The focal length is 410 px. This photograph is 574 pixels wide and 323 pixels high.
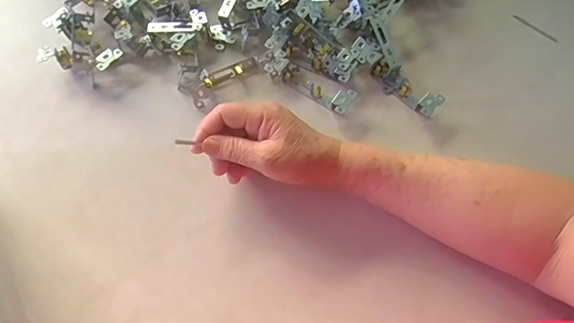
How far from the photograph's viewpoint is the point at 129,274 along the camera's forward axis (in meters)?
0.40

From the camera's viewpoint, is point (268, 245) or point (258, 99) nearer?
point (268, 245)

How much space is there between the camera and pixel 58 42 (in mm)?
495

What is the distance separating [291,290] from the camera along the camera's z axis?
0.40 meters

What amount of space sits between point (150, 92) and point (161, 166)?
96 millimetres

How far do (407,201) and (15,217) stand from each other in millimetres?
388

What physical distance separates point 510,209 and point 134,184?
1.202ft

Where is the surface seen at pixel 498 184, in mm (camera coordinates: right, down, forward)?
(188, 20, 365)

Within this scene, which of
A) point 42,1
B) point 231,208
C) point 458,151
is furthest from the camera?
point 42,1

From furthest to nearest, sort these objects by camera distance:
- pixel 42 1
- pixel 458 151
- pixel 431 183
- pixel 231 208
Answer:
pixel 42 1 → pixel 458 151 → pixel 231 208 → pixel 431 183

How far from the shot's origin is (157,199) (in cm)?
42.7

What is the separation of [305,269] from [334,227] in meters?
0.05

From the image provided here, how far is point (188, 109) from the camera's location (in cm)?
46.8

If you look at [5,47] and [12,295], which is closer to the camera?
[12,295]

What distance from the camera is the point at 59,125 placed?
461 millimetres

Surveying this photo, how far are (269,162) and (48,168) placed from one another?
9.89 inches

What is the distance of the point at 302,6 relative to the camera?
0.49 m

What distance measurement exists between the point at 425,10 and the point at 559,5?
20.5 cm

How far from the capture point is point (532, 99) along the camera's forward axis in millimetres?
497

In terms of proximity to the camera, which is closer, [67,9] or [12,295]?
[12,295]

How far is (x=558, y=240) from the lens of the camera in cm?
35.2

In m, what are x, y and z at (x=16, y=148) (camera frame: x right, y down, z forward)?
(-0.296, -0.014, 0.449)

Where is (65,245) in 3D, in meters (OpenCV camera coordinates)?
(-0.218, 0.083, 0.403)
